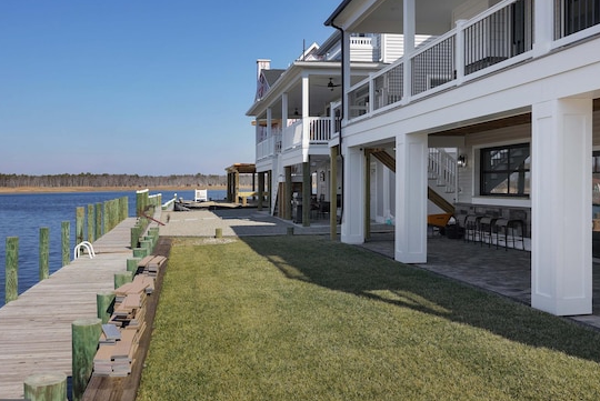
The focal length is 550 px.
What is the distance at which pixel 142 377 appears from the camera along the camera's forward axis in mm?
4937

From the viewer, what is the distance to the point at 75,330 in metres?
4.78

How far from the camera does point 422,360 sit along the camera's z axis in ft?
17.1

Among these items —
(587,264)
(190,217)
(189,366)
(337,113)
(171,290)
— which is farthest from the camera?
(190,217)

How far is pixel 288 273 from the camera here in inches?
397

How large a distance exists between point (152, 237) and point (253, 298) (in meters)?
5.28

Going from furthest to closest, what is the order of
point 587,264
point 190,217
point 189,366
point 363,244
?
point 190,217 → point 363,244 → point 587,264 → point 189,366

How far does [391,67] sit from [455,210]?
606 cm

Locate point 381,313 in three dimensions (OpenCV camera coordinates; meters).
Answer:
(1.04, 1.44, 7.01)

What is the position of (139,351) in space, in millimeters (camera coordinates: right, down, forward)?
(-1547, 1455, 5351)

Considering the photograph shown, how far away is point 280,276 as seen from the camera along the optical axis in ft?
32.3

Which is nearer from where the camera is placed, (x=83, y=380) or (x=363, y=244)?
(x=83, y=380)

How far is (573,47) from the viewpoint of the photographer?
6.13 meters

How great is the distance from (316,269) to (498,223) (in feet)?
19.2

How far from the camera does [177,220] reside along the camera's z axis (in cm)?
2534

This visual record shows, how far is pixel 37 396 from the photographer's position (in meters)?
3.28

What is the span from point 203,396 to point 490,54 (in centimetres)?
995

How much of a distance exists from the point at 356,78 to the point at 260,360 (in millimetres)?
16294

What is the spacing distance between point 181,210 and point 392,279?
27806 millimetres

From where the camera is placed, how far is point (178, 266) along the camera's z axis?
11.5 metres

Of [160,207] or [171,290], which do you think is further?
[160,207]

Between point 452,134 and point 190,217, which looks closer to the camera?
point 452,134

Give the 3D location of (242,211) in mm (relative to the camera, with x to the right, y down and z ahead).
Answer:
(-3288, 635, 31622)
